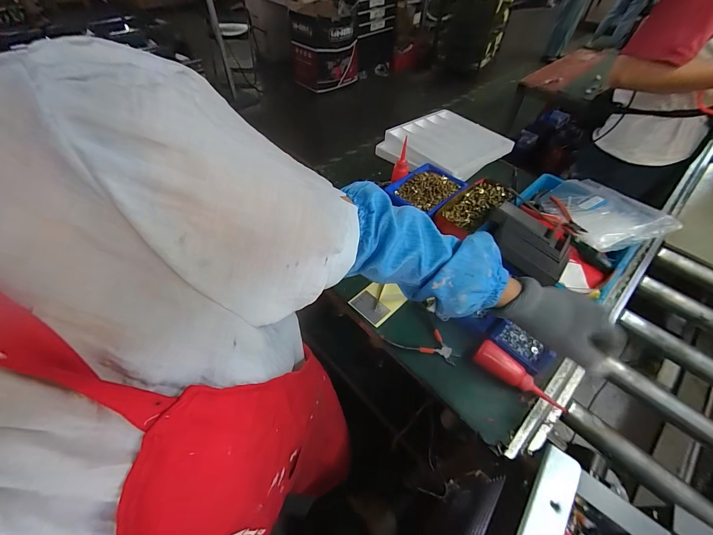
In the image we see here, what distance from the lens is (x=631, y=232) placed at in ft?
2.336

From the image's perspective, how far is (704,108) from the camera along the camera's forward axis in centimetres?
83.4

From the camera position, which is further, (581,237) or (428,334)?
(581,237)

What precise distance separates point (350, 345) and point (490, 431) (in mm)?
637

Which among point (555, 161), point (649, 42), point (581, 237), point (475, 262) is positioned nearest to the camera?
point (475, 262)

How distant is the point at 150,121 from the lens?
123 millimetres

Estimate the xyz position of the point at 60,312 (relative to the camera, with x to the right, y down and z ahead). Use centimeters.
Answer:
(-11.1, 1.7, 11.6)

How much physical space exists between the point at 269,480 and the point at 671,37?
1.268 m

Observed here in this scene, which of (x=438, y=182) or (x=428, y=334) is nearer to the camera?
(x=428, y=334)

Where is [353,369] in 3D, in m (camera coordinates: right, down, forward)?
(-0.010, 0.357, 1.080)

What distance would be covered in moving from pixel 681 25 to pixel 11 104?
1248 mm

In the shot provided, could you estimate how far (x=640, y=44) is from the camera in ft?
2.709

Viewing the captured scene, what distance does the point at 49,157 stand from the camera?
0.108 metres

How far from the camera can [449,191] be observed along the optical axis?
870mm

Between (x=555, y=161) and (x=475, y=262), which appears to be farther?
(x=555, y=161)

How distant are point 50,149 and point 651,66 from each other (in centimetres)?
112.5

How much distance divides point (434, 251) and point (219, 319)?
0.235 m

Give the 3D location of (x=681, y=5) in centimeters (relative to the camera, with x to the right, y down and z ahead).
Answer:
(78.2, -62.8, 73.8)

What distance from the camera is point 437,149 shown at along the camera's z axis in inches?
40.27

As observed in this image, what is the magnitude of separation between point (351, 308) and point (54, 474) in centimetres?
56.8

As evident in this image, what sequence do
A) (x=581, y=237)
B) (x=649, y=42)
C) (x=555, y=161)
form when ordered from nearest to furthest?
(x=581, y=237) < (x=649, y=42) < (x=555, y=161)

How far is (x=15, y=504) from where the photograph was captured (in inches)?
4.32

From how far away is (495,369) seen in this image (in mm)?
572
